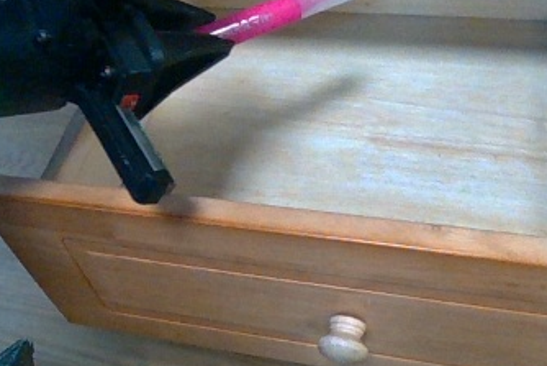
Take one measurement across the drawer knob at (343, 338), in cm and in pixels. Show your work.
Real span ≈ 2.2 cm
Edges: (343, 315), (343, 363)
Span in the image = 363 − 315 = 48 px
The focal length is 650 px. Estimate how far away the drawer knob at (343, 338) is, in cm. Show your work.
Depth = focal length × real span / span in the image = 650 × 2.2 / 48 = 29.8 cm
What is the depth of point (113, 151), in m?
0.256
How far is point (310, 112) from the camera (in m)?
0.442
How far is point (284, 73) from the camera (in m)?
0.467
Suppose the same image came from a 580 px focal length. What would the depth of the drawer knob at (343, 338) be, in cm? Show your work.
Depth = focal length × real span / span in the image = 580 × 2.2 / 48 = 26.6 cm
